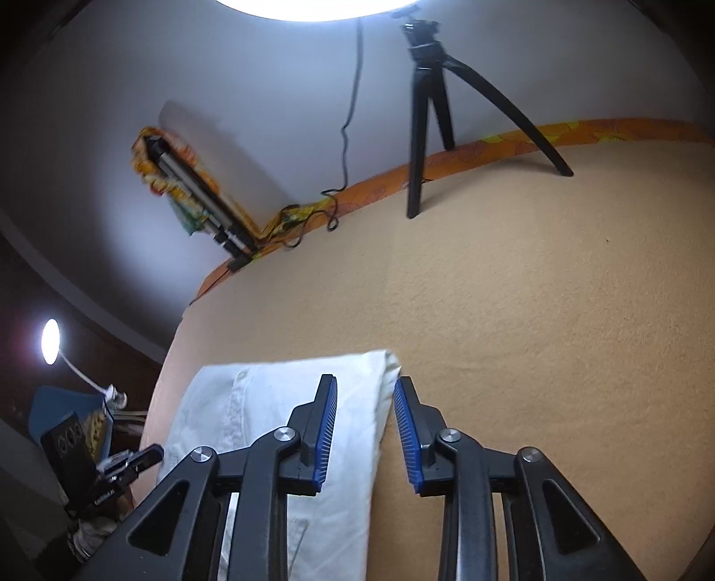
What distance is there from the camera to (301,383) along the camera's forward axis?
203 millimetres

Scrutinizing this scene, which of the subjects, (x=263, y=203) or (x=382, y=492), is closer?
(x=382, y=492)

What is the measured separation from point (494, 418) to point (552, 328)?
0.229ft

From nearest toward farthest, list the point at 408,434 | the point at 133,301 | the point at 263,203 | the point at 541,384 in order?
the point at 408,434, the point at 541,384, the point at 263,203, the point at 133,301

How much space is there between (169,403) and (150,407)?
168 mm

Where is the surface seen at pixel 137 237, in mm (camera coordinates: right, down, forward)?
(-632, -203, 572)

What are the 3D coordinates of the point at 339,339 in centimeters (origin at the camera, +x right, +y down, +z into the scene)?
(-1.8, 2.8, 24.6)

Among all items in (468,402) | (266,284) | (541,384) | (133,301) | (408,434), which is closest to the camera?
(408,434)

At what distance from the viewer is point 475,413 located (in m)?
0.15

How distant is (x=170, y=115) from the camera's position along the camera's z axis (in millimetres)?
292

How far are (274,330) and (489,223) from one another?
0.851ft

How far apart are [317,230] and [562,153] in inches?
13.52

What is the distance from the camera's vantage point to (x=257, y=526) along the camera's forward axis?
0.04m

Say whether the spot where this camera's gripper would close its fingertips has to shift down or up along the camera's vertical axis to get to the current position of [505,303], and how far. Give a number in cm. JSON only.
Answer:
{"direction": "up", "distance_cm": 4.1}

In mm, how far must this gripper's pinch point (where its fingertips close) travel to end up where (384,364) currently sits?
61

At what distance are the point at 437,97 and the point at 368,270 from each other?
21.2 cm

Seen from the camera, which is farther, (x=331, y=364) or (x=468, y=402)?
(x=331, y=364)

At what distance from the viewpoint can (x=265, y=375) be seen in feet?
0.73

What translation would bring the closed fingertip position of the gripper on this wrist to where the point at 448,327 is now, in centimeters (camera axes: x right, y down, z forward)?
(6.3, -2.3, 6.3)

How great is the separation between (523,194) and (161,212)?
0.69 meters

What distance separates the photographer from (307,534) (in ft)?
0.43

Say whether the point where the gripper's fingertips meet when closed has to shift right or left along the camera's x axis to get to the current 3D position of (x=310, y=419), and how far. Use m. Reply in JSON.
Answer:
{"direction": "left", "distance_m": 0.018}

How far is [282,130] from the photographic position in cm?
33.7

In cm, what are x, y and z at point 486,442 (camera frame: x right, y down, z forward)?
(7.5, 7.9, 13.7)

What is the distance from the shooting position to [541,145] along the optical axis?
0.19m

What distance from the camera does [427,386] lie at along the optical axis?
17.7 centimetres
